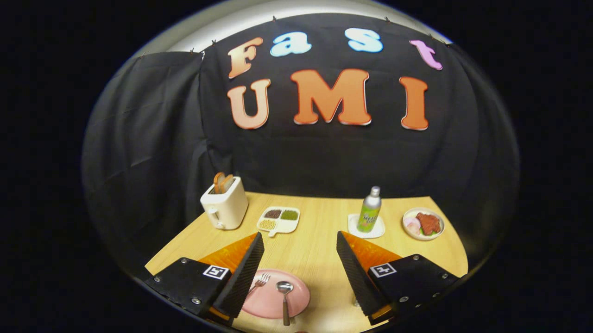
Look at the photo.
The bottle at (369,210) has a depth from the camera of 42.1 cm.
The distance separating the divided dish at (278,220) and the spot at (371,148) is roughly 55.5 cm.
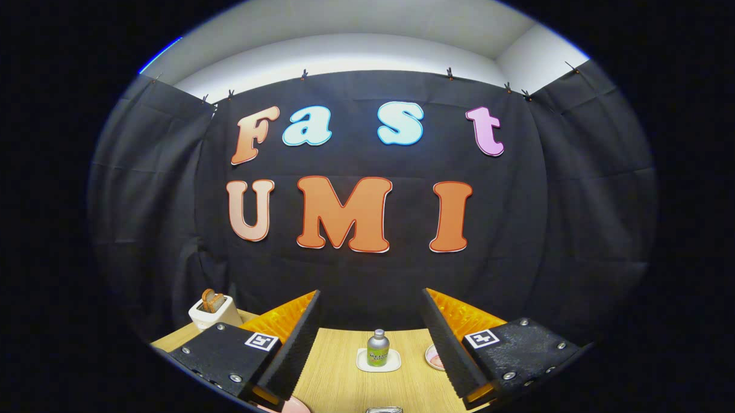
The spot at (485,215) has a depth from the camera of 68.0 cm.
The distance separating the spot at (485,215) and the spot at (382,309) is roughly 60.8 cm.
